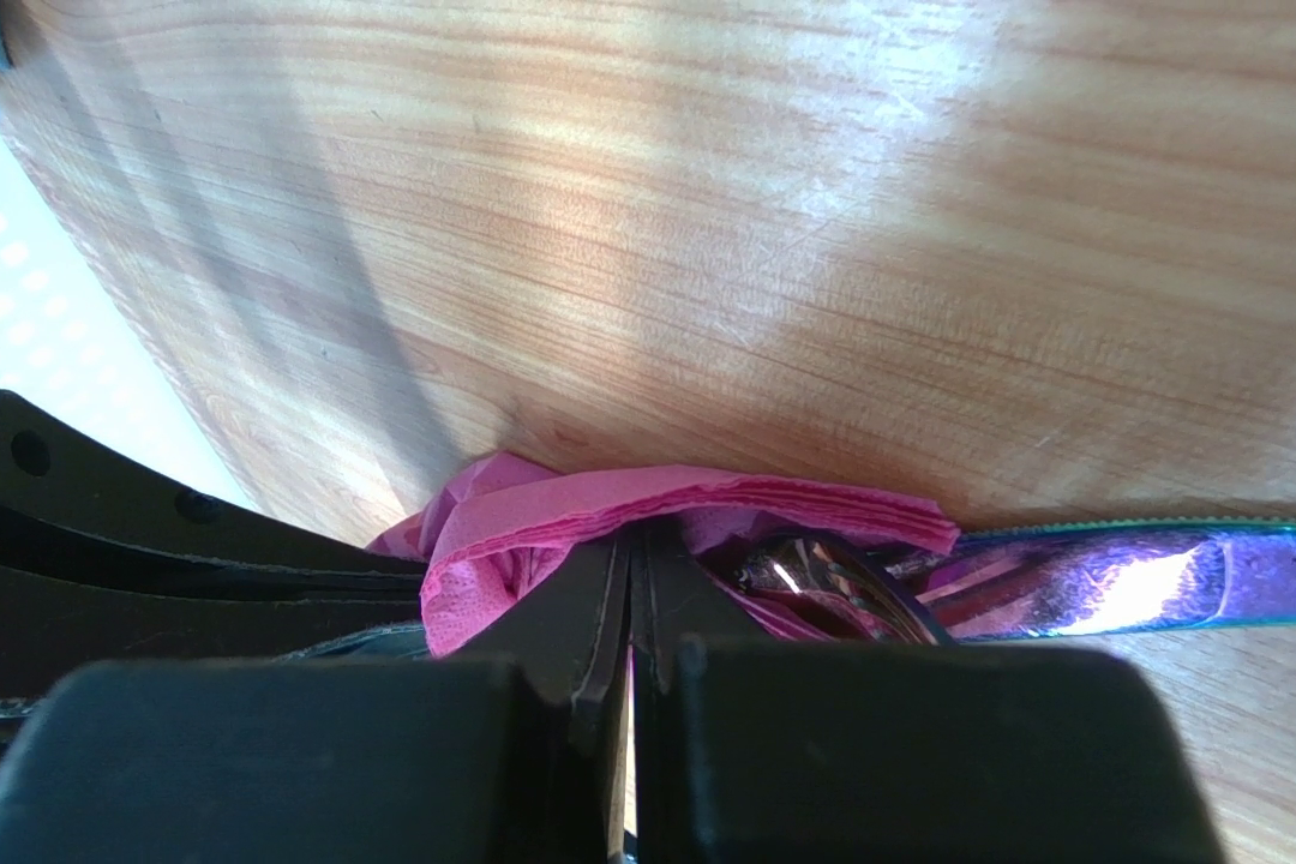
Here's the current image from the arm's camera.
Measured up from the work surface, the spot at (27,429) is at 6.4 cm.
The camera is 7.4 cm above the work surface.
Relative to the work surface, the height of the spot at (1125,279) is 0.0 cm.
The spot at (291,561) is 4.5 cm above the work surface.
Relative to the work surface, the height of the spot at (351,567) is 3.7 cm.
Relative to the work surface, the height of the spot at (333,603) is 4.5 cm.
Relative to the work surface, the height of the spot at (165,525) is 5.9 cm.
